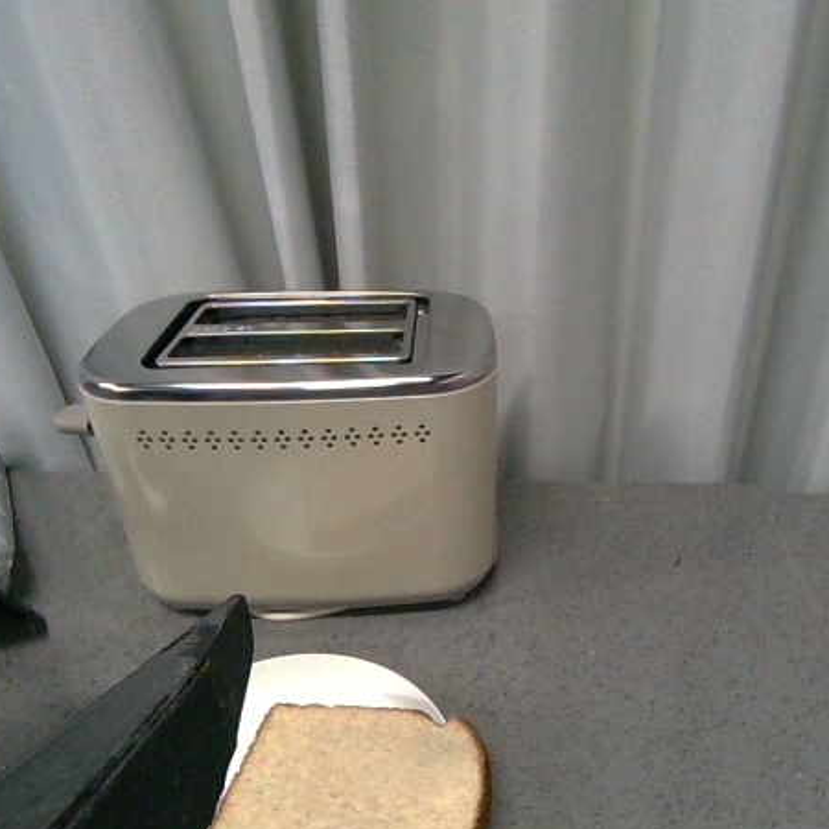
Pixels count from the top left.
gripper move toward the bread at <349, 793> ... 7 centimeters left / 26 centimeters down / 16 centimeters forward
gripper move toward the plate at <326, 680> ... 10 centimeters left / 27 centimeters down / 24 centimeters forward
gripper advance to level with the toaster at <299, 441> ... 29 centimeters
side shift to align with the toaster at <299, 441> ... 11 centimeters left
